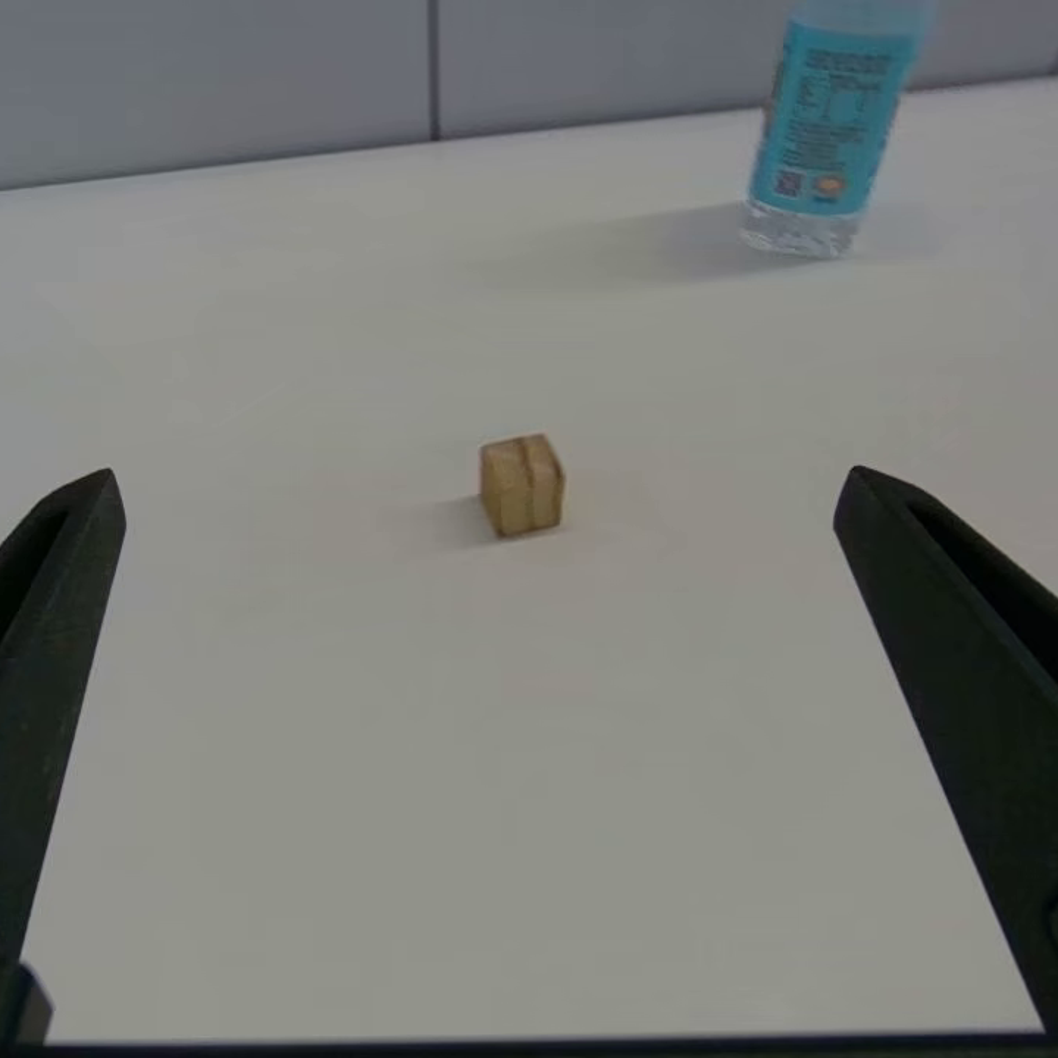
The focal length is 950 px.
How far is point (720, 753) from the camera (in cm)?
29.3
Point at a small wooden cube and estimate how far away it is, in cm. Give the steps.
Pixel: (519, 485)
Endpoints: (510, 439), (534, 533)
Size in pixels = √((534 − 510)² + (533 − 439)²) = 97 px
Real size ≈ 3.6 cm
Depth = focal length × real size ÷ size in pixels = 950 × 3.6 ÷ 97 = 35.3 cm
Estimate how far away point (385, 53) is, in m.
0.534
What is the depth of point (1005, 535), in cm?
34.7
